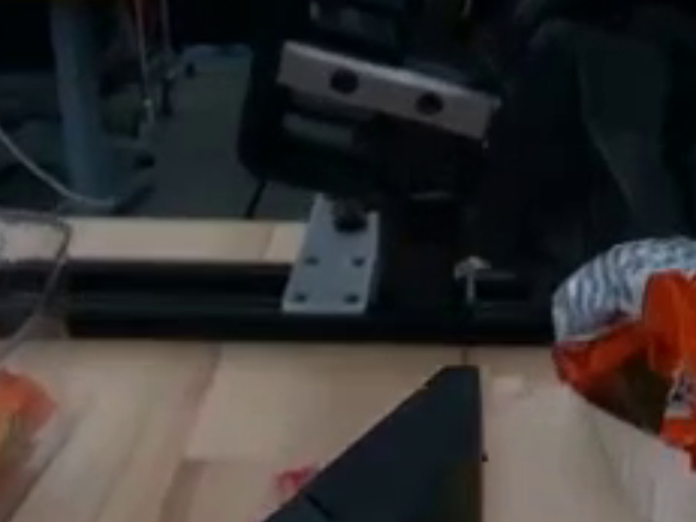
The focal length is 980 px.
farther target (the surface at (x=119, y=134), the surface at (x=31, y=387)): The surface at (x=119, y=134).
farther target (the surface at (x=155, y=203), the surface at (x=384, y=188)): The surface at (x=155, y=203).
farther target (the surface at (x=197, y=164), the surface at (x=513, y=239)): The surface at (x=197, y=164).
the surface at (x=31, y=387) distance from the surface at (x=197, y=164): 2787 millimetres.
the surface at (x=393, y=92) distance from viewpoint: 221 millimetres.
